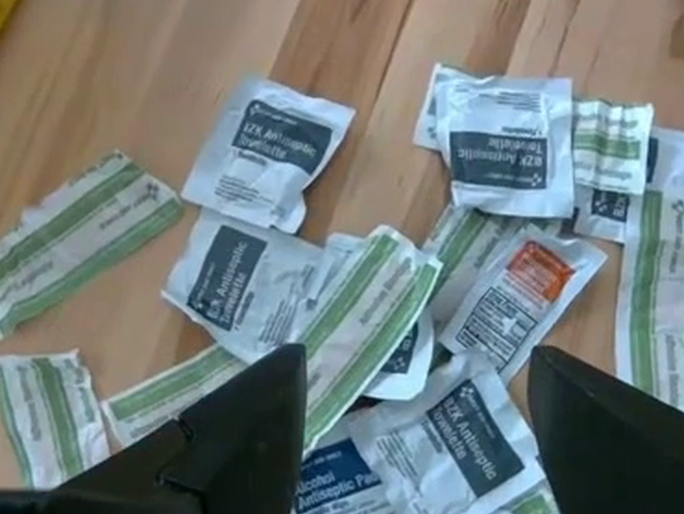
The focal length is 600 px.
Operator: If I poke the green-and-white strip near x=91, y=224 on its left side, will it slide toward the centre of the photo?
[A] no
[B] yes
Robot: B
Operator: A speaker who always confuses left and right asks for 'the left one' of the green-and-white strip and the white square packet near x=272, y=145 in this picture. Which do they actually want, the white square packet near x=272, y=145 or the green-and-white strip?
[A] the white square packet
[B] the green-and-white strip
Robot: A
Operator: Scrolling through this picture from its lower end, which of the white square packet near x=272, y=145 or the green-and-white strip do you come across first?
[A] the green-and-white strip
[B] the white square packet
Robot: A
